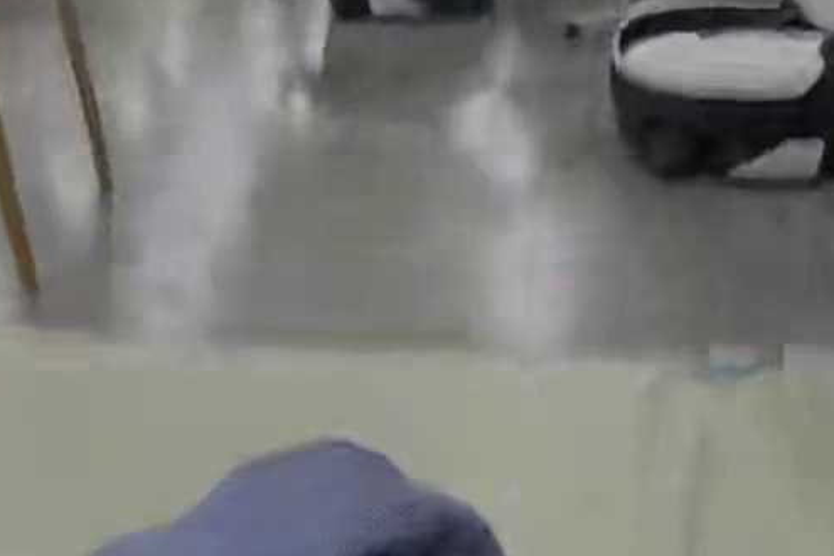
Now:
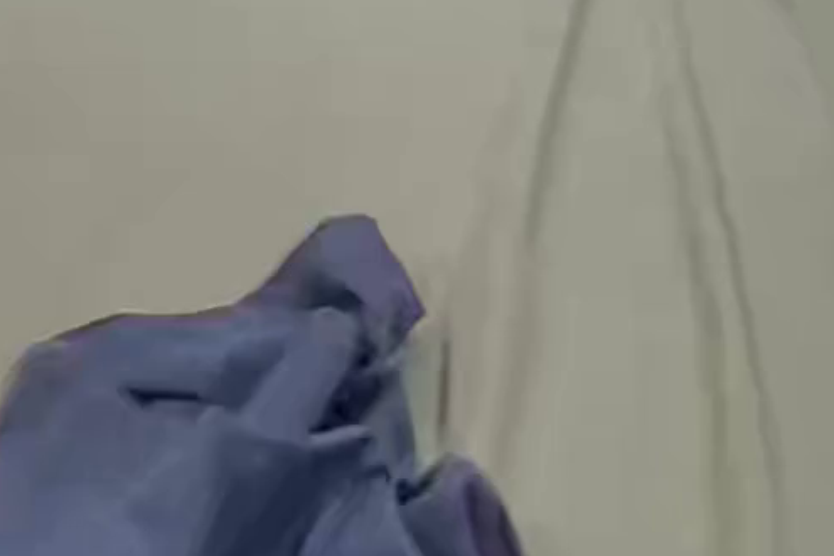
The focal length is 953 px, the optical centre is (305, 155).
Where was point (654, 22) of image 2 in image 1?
out of view
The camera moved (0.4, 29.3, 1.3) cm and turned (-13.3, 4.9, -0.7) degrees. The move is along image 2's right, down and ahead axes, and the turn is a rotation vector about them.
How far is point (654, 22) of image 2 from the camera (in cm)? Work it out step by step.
Match in image 1: out of view, so can't triangulate
Estimated depth ≈ 58.9 cm
